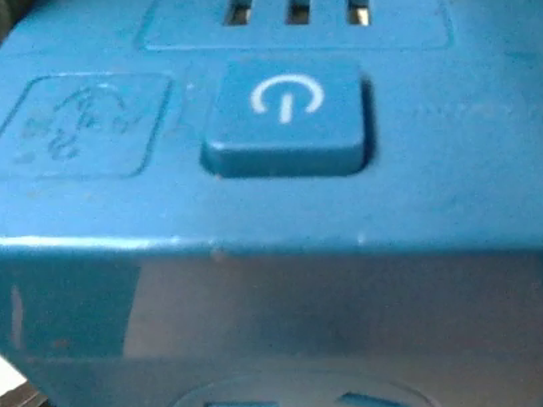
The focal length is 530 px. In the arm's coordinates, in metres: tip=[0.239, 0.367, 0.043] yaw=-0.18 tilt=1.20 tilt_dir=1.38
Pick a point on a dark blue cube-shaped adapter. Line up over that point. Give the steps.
Dark blue cube-shaped adapter: at (298, 192)
Going straight down, the gripper lands at: (346, 384)
Gap right in the image ≈ -0.005 m
Gap up in the image ≈ -0.014 m (measured parallel to the ground, though from here the point appears above the landing spot)
Image right, in the arm's axes = (cos(yaw), sin(yaw)) = (cos(-0.18), sin(-0.18)) = (0.984, -0.179)
Image up, in the arm's axes = (-sin(yaw), cos(yaw)) = (0.179, 0.984)
Move = gap right × image right + gap up × image up = -0.005 × (0.984, -0.179) + (-0.014) × (0.179, 0.984) = (-0.007, -0.013) m
Target = tip + move = (0.239, 0.367) + (-0.007, -0.013) = (0.232, 0.354) m
Length of the move = √((-0.007)² + (-0.013)²) = 0.015 m
Lined up before the move (within 0.02 m)? 0.015 < 0.02, so yes
